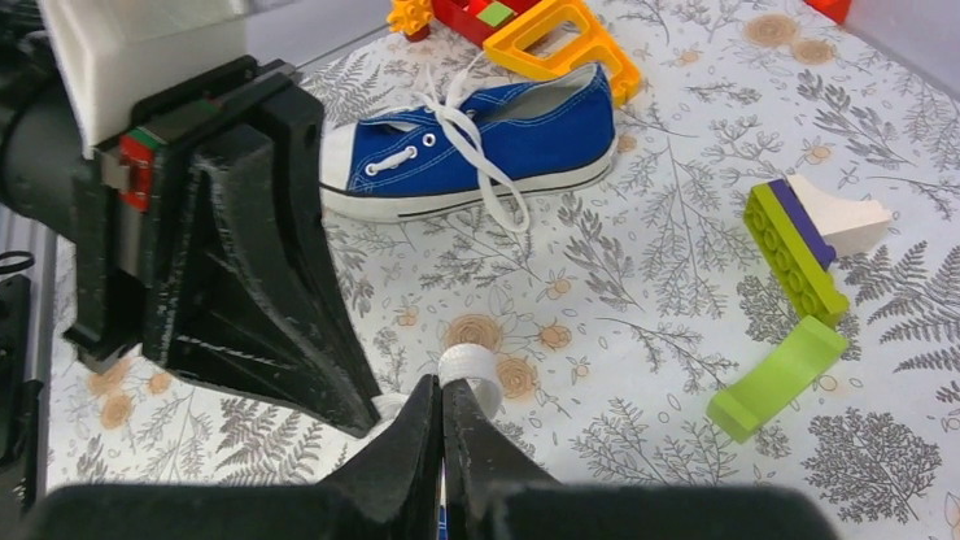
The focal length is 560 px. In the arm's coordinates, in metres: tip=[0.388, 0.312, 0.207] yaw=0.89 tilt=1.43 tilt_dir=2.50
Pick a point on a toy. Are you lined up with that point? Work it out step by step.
Toy: at (749, 401)
Spot straight below the gripper: (533, 529)
Error right in the image ≈ 0.123 m
Error up in the image ≈ 0.056 m
Image right, in the arm's axes = (cos(yaw), sin(yaw)) = (cos(0.89), sin(0.89)) = (0.629, 0.777)
Image up, in the arm's axes = (-sin(yaw), cos(yaw)) = (-0.777, 0.629)
Move = error right × image right + error up × image up = 0.123 × (0.629, 0.777) + 0.056 × (-0.777, 0.629) = (0.034, 0.131) m
New position = tip + move = (0.388, 0.312) + (0.034, 0.131) = (0.422, 0.443) m
Length of the move = √(0.034² + 0.131²) = 0.135 m
Lined up (within 0.02 m)? 0.135 ≥ 0.02, so no
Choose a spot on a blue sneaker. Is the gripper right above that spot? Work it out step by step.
Blue sneaker: at (515, 142)
Spot straight below the gripper: (533, 529)
Error right in the image ≈ 0.013 m (measured in the arm's xy plane; from this camera angle, the point appears left of the landing spot)
Error up in the image ≈ 0.257 m
Image right, in the arm's axes = (cos(yaw), sin(yaw)) = (cos(0.89), sin(0.89)) = (0.629, 0.777)
Image up, in the arm's axes = (-sin(yaw), cos(yaw)) = (-0.777, 0.629)
Move = error right × image right + error up × image up = 0.013 × (0.629, 0.777) + 0.257 × (-0.777, 0.629) = (-0.192, 0.172) m
New position = tip + move = (0.388, 0.312) + (-0.192, 0.172) = (0.196, 0.484) m
Length of the move = √((-0.192)² + 0.172²) = 0.258 m
Lined up (within 0.02 m)? 0.258 ≥ 0.02, so no
